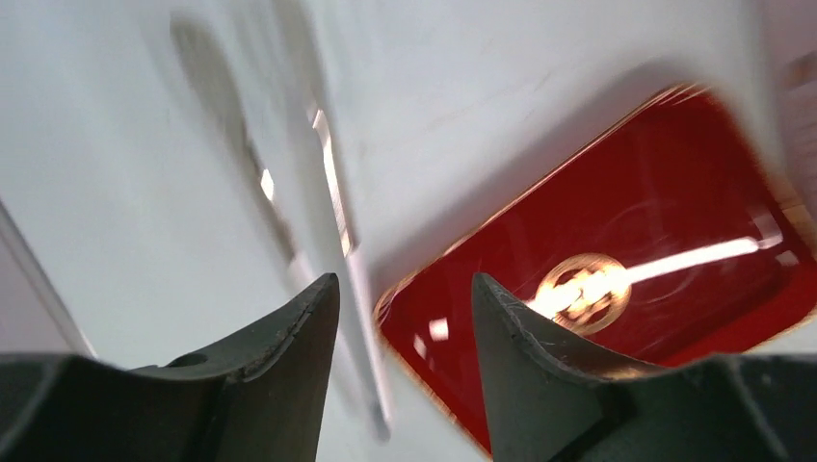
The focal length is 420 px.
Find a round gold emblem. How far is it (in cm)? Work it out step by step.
Pixel: (583, 294)
Edge pixels: (551, 271), (621, 312)
Size in pixels = √((621 - 551)² + (312 - 271)²) = 81 px
Actual size ≈ 5.5 cm
Distance = focal length × actual size / size in pixels = 420 × 5.5 / 81 = 28.5 cm
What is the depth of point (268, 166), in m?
0.265
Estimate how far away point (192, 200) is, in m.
0.275
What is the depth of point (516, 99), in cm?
24.1
